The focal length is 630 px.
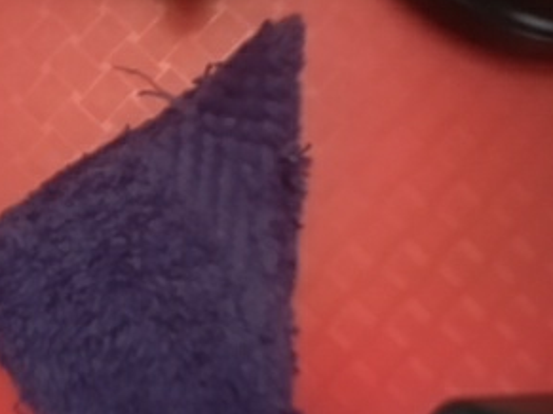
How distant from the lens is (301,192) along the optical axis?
4.82 inches

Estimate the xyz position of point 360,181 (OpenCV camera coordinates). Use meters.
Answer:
(0.017, -0.005, 0.129)

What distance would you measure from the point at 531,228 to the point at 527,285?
0.012 metres

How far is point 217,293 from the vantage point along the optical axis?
106 mm

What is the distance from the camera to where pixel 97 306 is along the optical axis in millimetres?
100

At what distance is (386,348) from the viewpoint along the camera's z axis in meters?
0.125

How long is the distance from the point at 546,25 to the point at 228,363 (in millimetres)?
90

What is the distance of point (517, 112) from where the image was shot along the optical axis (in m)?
0.138

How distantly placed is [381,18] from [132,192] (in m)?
0.065

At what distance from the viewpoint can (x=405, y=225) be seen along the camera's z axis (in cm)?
13.0

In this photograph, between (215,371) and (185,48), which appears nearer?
(215,371)

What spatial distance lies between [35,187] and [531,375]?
10.6 centimetres

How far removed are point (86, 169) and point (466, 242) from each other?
7.7 cm

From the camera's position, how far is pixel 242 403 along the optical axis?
0.330ft

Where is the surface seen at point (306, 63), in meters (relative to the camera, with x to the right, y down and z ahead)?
(0.006, -0.029, 0.131)

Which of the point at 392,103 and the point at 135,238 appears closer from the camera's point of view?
the point at 135,238

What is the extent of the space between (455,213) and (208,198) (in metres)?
0.053

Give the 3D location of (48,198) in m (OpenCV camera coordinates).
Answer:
(-0.038, -0.002, 0.103)

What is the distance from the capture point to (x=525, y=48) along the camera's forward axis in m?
0.139

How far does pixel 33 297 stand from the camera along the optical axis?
0.327ft
